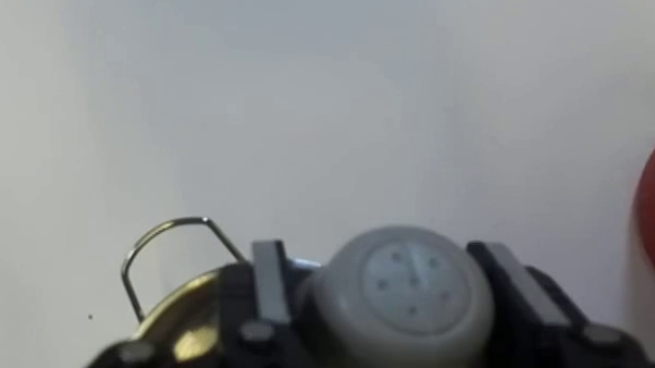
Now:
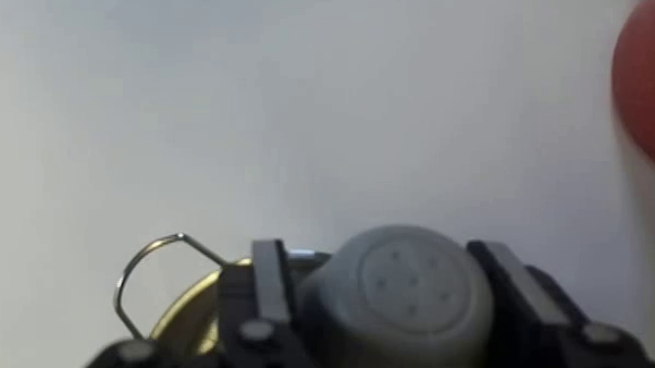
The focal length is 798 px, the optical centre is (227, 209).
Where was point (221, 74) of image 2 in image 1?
[268, 76]
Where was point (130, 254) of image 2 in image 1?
[141, 230]
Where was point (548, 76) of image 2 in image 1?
[579, 167]
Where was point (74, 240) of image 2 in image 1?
[79, 197]
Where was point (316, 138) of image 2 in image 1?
[344, 164]
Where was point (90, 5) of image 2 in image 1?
out of view
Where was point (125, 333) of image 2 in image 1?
[105, 304]
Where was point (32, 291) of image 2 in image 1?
[22, 237]
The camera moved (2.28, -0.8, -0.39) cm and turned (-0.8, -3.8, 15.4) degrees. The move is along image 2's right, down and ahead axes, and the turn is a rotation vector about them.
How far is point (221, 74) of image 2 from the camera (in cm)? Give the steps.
Same point in image 1: (268, 76)
Lens distortion: small
With the camera's turn undone = (268, 76) rotated by (0.8, 3.8, -15.4) degrees = (282, 51)
Disparity in x = 282 - 221 = 61 px
Pixels from centre = 282 - 227 = 55 px
Depth = (focal length × move right - pixels from centre × move ahead) / disparity = (798 × 2.28 - 55 × (-0.39)) / 61 = (1819.44 - (-21.45)) / 61 = 1840.89 / 61 = 30.2 cm
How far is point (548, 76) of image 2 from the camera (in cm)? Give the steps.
Same point in image 1: (579, 167)
Lens distortion: small
With the camera's turn undone = (579, 167) rotated by (0.8, 3.8, -15.4) degrees = (618, 52)
Disparity in x = 618 - 548 = 70 px
Pixels from centre = 618 - 227 = 391 px
Depth = (focal length × move right - pixels from centre × move ahead) / disparity = (798 × 2.28 - 391 × (-0.39)) / 70 = (1819.44 - (-152.49)) / 70 = 1971.93 / 70 = 28.2 cm
